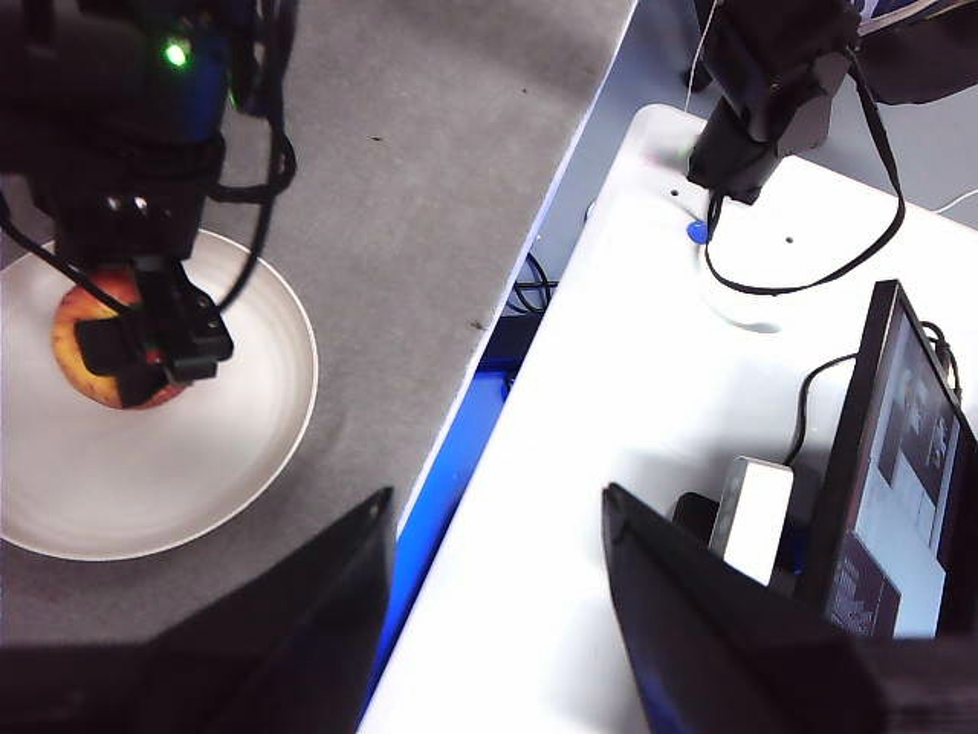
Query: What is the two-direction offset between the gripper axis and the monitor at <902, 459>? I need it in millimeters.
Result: right: 200 mm, then down: 92 mm
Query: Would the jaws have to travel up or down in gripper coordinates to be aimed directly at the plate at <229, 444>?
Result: down
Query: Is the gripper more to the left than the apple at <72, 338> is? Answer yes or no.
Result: no
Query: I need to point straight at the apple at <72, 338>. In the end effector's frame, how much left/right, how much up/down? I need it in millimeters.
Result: left: 216 mm, then down: 38 mm
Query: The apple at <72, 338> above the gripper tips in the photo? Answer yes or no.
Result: yes
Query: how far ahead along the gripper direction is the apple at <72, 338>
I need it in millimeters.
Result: 220 mm
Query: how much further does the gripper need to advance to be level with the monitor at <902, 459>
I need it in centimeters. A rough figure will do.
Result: 19 cm
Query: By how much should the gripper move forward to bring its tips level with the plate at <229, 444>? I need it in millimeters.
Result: 243 mm
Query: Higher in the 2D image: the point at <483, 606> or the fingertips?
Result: the fingertips
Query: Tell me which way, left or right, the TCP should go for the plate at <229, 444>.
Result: left
